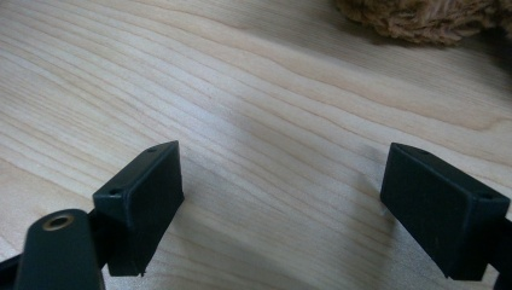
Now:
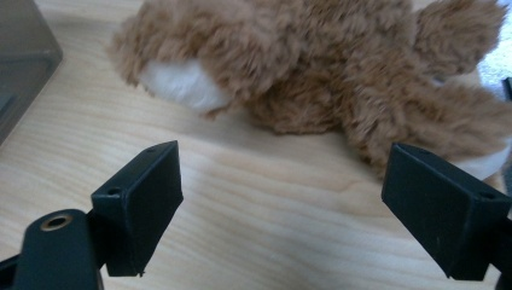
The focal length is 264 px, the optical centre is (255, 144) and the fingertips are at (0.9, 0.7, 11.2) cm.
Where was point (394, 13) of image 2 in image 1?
out of view
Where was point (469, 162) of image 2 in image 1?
out of view
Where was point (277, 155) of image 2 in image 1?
[377, 70]
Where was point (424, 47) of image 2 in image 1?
out of view
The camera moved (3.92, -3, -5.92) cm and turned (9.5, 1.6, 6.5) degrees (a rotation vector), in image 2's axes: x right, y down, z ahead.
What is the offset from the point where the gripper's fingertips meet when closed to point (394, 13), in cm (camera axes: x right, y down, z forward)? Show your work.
In image 1: out of view, so can't triangulate
Estimated depth ≈ 16.7 cm
Right of the camera ≈ 8.9 cm
Down from the camera ≈ -8.4 cm
Offset = (right, down, depth) - fingertips = (8.9, -8.4, 16.7) - (0.9, 0.7, 11.2) = (8.0, -9.1, 5.5) cm
Between the fingers? no
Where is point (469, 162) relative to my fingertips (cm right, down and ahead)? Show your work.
In image 1: out of view, so can't triangulate
Estimated depth ≈ 14.3 cm
Right of the camera = (x - centre x) × depth / focal length = (469 - 255) × 14.3 / 264 = 11.6 cm
Down from the camera = (y - centre y) × depth / focal length = (162 - 144) × 14.3 / 264 = 1.0 cm
Offset = (right, down, depth) - fingertips = (11.6, 1.0, 14.3) - (0.9, 0.7, 11.2) = (10.7, 0.3, 3.1) cm
Between the fingers? no
